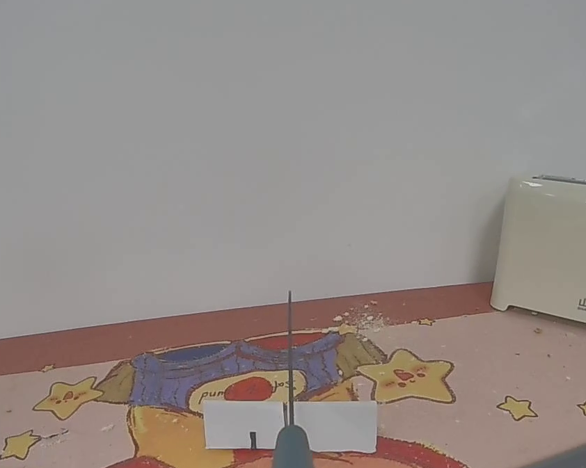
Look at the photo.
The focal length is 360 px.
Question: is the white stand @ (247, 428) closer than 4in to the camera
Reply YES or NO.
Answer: NO

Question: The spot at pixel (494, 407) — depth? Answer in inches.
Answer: 9.0

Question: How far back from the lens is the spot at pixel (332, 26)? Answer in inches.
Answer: 15.9

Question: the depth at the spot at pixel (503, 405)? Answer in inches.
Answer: 9.0

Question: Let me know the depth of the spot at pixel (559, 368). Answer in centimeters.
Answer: 26.7

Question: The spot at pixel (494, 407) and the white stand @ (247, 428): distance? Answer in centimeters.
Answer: 18.7

